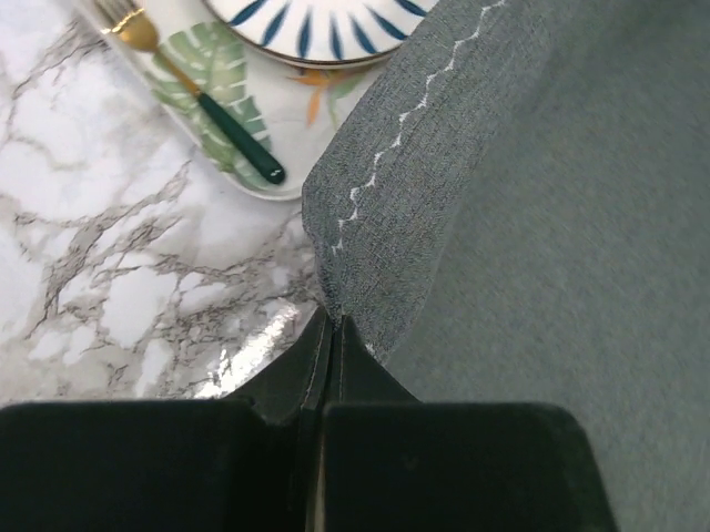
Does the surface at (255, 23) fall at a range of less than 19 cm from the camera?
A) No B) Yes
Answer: A)
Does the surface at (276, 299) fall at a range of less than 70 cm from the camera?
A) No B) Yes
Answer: B)
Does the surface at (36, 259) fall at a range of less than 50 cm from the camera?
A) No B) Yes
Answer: B)
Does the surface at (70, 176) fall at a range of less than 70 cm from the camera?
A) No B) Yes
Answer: B)
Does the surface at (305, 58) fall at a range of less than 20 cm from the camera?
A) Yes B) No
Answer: B)
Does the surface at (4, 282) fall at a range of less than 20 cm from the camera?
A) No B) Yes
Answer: A)
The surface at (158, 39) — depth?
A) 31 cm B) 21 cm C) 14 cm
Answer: A)
